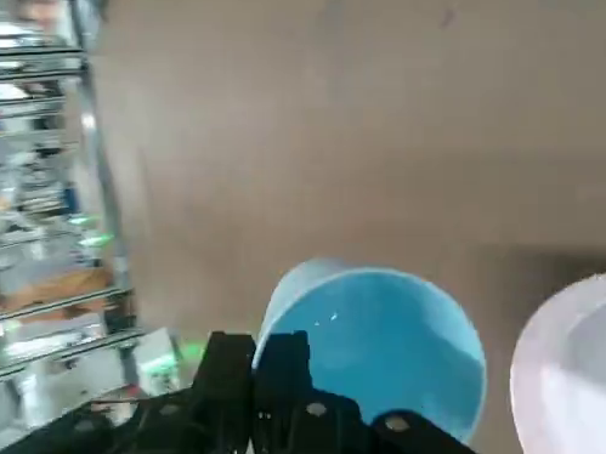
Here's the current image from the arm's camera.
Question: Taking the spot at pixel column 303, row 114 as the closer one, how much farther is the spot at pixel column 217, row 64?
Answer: 6.4 in.

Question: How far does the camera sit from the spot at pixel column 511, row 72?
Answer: 9.7 in.

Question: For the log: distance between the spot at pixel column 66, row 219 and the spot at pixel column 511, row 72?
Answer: 152.1 in.

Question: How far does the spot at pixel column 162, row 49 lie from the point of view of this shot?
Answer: 32.6 in.

